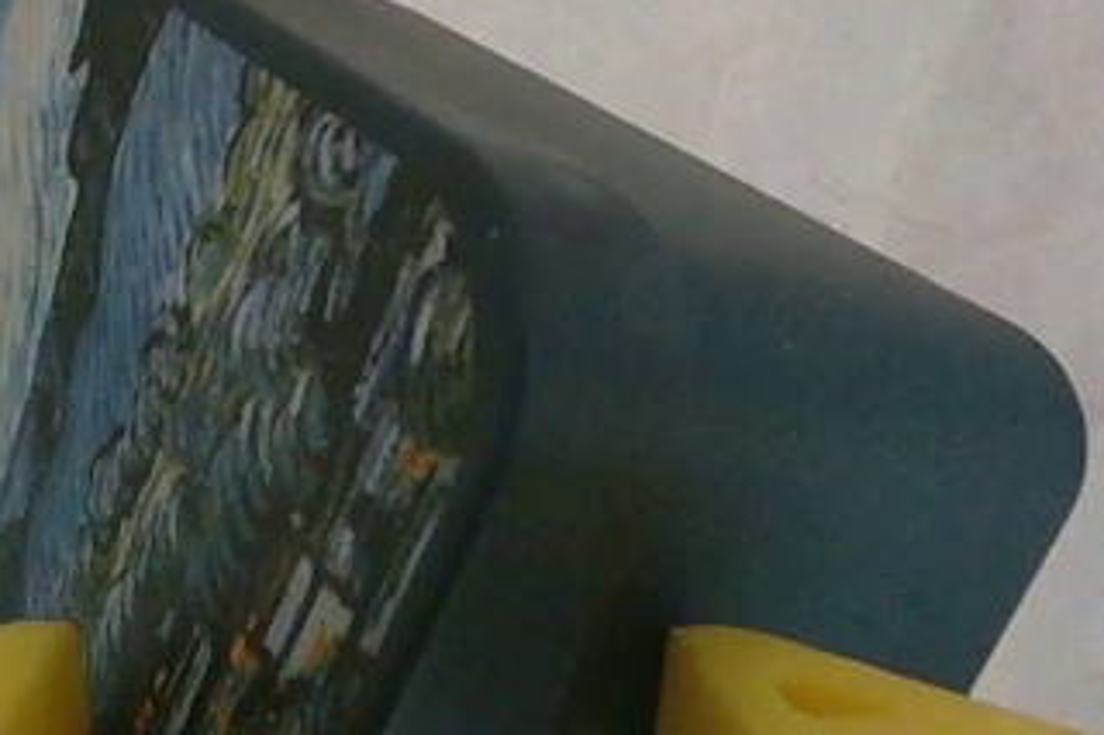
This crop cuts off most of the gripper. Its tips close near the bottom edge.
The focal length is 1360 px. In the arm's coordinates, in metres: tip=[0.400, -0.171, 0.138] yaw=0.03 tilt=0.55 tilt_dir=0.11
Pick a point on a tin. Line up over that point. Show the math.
Tin: at (729, 429)
Where the gripper would land: (374, 700)
Offset right in the picture ~ 0.023 m
Offset up in the picture ~ 0.019 m
Picture right, in the arm's axes = (cos(yaw), sin(yaw)) = (cos(0.03), sin(0.03)) = (1.000, 0.030)
Picture up, in the arm's axes = (-sin(yaw), cos(yaw)) = (-0.030, 1.000)
Move = offset right * picture right + offset up * picture up = 0.023 * (1.000, 0.030) + 0.019 * (-0.030, 1.000) = (0.022, 0.020) m
New position = tip + move = (0.400, -0.171) + (0.022, 0.020) = (0.422, -0.151) m
Length of the move = sqrt(0.022**2 + 0.020**2) = 0.030 m
Lined up before the move (within 0.02 m)? 0.030 >= 0.02, so no
